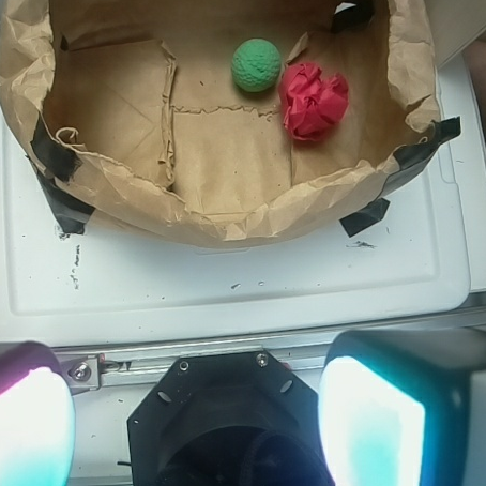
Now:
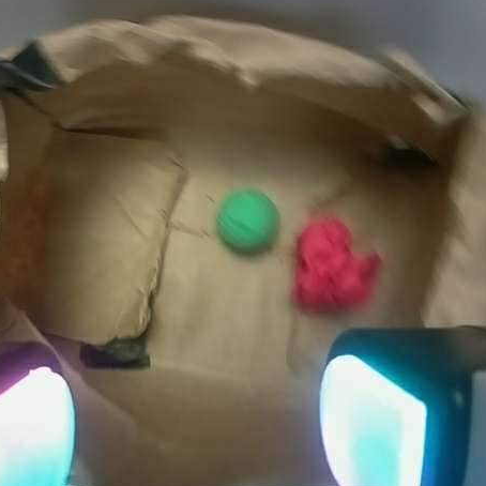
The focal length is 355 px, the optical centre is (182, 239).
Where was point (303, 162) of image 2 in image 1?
[270, 40]
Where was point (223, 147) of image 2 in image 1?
[203, 40]
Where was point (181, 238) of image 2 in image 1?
[183, 117]
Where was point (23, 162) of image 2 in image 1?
hidden
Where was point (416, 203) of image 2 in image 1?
[364, 52]
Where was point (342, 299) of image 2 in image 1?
[324, 113]
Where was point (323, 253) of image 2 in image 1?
[301, 85]
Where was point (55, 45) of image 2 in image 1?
out of view
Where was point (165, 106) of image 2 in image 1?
[151, 11]
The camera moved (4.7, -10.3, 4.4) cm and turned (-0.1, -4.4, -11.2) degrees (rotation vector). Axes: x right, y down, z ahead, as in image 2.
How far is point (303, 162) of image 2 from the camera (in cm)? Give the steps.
Same point in image 1: (270, 40)
Lens distortion: too large to triangulate
Estimated depth ≈ 25.9 cm
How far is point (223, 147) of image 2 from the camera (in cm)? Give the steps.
Same point in image 1: (203, 40)
Lens distortion: too large to triangulate
Estimated depth ≈ 26.6 cm
